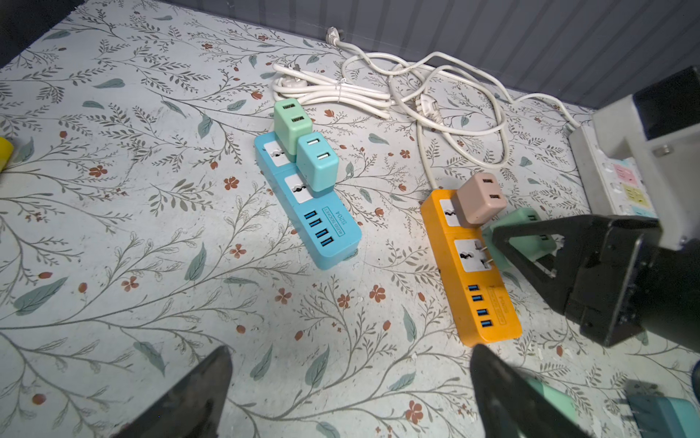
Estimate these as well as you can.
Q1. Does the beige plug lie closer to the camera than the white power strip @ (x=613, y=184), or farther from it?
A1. Closer

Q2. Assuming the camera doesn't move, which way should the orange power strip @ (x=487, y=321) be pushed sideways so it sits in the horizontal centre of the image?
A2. Left

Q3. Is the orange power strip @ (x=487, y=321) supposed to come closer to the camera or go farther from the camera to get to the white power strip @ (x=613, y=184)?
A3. Farther

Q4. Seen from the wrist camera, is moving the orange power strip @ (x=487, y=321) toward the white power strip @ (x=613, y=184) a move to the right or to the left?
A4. Right

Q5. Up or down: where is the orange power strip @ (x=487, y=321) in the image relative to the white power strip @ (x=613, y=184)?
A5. Down

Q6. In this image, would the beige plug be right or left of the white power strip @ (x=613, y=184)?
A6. Left

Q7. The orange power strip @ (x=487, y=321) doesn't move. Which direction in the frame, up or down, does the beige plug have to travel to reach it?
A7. Down

